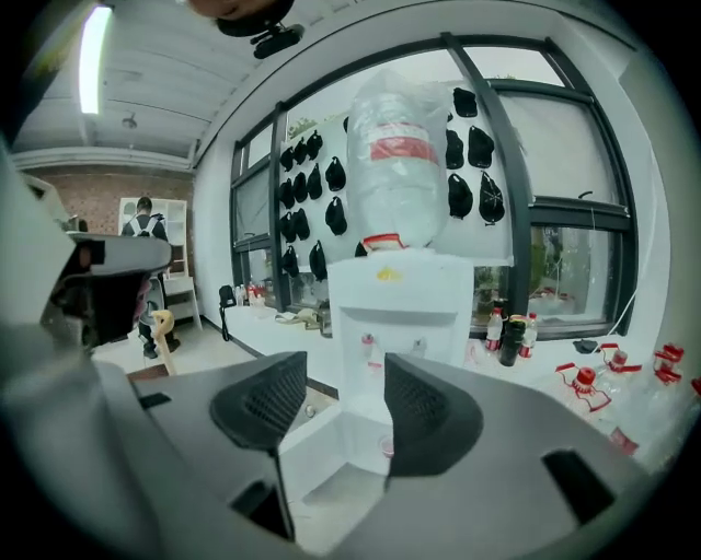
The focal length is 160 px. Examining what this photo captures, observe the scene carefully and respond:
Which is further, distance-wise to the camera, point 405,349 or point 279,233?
point 279,233

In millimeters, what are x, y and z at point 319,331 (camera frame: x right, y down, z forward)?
(-201, 360, 1001)

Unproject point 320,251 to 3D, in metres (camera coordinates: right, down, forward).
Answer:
(-0.227, -0.177, 1.197)

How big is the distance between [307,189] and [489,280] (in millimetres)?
1350

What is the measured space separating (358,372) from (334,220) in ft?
3.003

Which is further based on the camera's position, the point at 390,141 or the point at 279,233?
the point at 279,233

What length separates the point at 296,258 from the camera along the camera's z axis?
52.60 inches

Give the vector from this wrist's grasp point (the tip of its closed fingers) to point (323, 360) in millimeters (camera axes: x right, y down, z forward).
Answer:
(-149, 434, 767)

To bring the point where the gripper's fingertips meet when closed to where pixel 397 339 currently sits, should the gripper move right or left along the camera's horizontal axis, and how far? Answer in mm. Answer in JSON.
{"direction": "right", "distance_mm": 111}

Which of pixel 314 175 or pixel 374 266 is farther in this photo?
pixel 314 175

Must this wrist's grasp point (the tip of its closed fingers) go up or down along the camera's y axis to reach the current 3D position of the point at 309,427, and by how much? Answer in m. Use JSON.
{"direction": "down", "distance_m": 0.363}

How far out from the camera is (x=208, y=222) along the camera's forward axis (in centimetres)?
155.0

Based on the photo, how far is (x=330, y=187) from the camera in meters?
1.090

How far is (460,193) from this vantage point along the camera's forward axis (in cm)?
70.3

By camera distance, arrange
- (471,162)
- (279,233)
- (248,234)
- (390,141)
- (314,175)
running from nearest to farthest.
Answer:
(390,141)
(471,162)
(314,175)
(279,233)
(248,234)

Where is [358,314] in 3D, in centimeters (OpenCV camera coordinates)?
(1.8, 9.3, 38.2)

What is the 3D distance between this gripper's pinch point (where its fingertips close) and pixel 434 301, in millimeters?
234

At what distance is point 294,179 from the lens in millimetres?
1238

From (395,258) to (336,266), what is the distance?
129 millimetres

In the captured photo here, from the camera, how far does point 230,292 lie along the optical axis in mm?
1581

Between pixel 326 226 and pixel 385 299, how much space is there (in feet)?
3.172

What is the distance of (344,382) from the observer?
38.3 cm

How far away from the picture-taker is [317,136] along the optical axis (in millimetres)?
1061

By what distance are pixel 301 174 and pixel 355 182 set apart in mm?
1079

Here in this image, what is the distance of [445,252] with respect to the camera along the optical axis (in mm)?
811

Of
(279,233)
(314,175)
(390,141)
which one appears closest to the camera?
(390,141)

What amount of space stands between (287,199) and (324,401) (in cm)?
150.4
